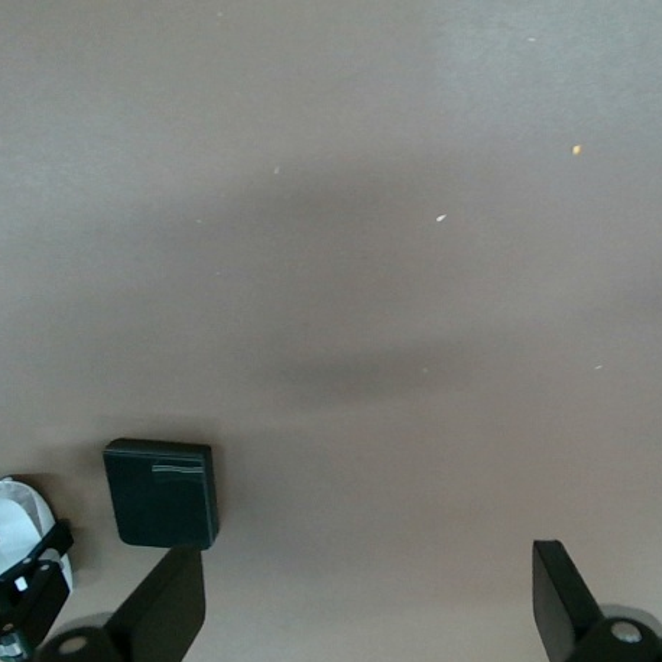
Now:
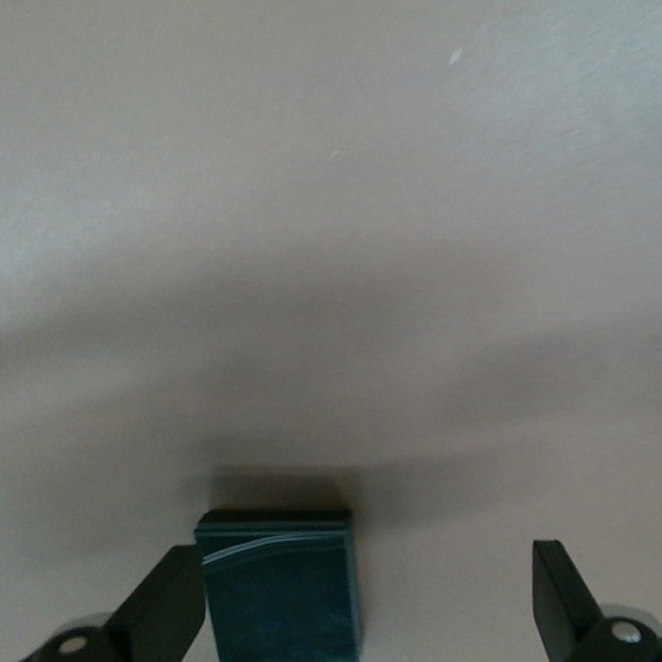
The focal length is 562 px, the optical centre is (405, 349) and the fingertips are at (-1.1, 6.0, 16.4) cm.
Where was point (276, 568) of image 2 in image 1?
[159, 483]
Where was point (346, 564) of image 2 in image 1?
[203, 482]
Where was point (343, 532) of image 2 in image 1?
[201, 461]
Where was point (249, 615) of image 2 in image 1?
[140, 509]
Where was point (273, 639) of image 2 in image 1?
[154, 526]
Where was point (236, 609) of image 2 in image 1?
[131, 504]
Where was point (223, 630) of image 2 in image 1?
[123, 517]
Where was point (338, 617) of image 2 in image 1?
[198, 515]
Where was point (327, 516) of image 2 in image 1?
[193, 448]
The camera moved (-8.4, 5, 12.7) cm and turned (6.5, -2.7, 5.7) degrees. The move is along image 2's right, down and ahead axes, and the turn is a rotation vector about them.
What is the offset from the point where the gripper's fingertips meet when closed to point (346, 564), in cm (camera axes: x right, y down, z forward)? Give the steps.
Match in image 1: (203, 482)
Lens distortion: small
Without the rotation = (203, 482) rotated by (-6.5, 2.7, -5.7) degrees = (243, 568)
Disparity in x = 243 - 346 = -103 px
Pixels from centre = 243 - 405 = -162 px
Depth = (focal length * move right - pixels from centre * move ahead) / disparity = (562 * (-8.4) - (-162) * 12.7) / (-103) = (-4720.8 - (-2057.4)) / (-103) = -2663.4 / (-103) = 25.9 cm
Right of the camera = (x - centre x) * depth / focal length = (346 - 405) * 25.9 / 562 = -2.7 cm
Down from the camera = (y - centre y) * depth / focal length = (564 - 349) * 25.9 / 562 = 9.9 cm
From the fingertips = (right, down, depth) - fingertips = (-2.7, 9.9, 25.9) - (-1.1, 6.0, 16.4) = (-1.6, 3.9, 9.5) cm
Between the fingers? no
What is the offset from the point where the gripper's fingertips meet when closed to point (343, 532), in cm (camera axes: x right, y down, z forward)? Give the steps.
Match in image 1: (201, 461)
Lens distortion: small
Without the rotation = (201, 461) rotated by (-6.5, 2.7, -5.7) degrees = (240, 546)
Disparity in x = 240 - 343 = -103 px
Pixels from centre = 240 - 405 = -165 px
Depth = (focal length * move right - pixels from centre * move ahead) / disparity = (562 * (-8.4) - (-165) * 12.7) / (-103) = (-4720.8 - (-2095.5)) / (-103) = -2625.3 / (-103) = 25.5 cm
Right of the camera = (x - centre x) * depth / focal length = (343 - 405) * 25.5 / 562 = -2.8 cm
Down from the camera = (y - centre y) * depth / focal length = (532 - 349) * 25.5 / 562 = 8.3 cm
From the fingertips = (right, down, depth) - fingertips = (-2.8, 8.3, 25.5) - (-1.1, 6.0, 16.4) = (-1.7, 2.3, 9.1) cm
Between the fingers? no
